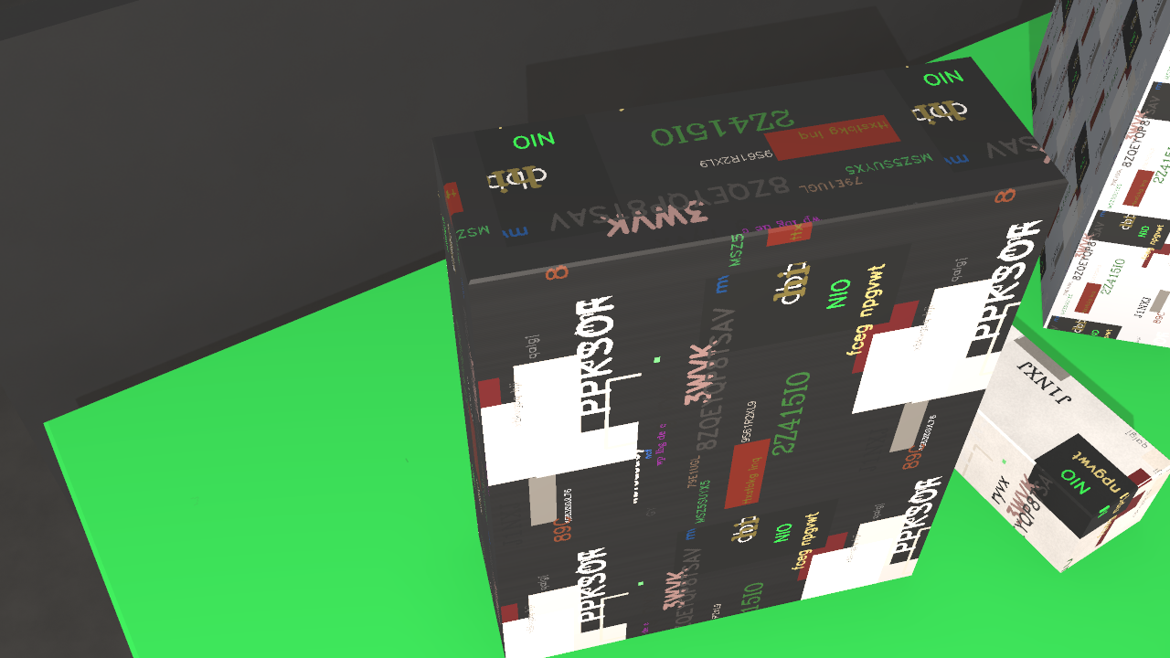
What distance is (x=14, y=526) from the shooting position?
4.358 feet

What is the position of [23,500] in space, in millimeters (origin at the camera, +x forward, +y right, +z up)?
(1352, -637, -194)

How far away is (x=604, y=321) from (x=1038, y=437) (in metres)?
0.232

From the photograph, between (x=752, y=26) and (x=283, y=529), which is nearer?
(x=283, y=529)

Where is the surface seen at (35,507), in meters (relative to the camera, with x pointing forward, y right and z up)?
(1.345, -0.620, -0.202)

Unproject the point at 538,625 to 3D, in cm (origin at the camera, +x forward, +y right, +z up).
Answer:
(42.4, -1.6, -10.5)

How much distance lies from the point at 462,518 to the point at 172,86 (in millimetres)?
209

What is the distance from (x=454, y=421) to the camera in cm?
51.7

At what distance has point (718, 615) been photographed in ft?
1.483

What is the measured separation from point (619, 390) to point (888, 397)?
9.2 centimetres

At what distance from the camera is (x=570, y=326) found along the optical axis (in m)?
0.310

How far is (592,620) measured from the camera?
0.431m

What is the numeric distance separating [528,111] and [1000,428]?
0.271 metres

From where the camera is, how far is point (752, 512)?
1.319ft

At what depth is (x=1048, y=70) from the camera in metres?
0.636

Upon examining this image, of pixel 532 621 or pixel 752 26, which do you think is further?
pixel 752 26

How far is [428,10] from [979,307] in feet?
0.935

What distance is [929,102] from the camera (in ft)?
1.107

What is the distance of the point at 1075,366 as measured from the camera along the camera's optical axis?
1.770ft

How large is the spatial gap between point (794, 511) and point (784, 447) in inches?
1.60

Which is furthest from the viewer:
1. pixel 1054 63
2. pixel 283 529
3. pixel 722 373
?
pixel 1054 63

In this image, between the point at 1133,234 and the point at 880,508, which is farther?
the point at 1133,234

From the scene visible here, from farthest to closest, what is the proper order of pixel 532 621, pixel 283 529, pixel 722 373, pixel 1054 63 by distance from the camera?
pixel 1054 63
pixel 283 529
pixel 532 621
pixel 722 373
